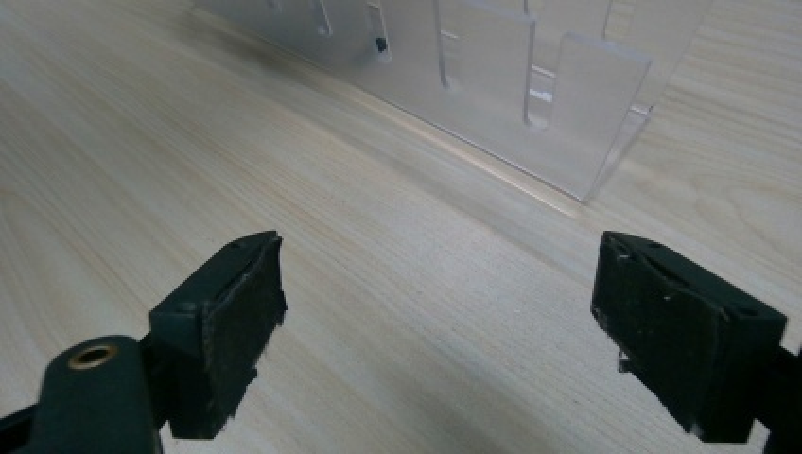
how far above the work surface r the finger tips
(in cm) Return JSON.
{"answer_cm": 4.6}

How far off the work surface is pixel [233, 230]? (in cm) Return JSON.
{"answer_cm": 0.0}

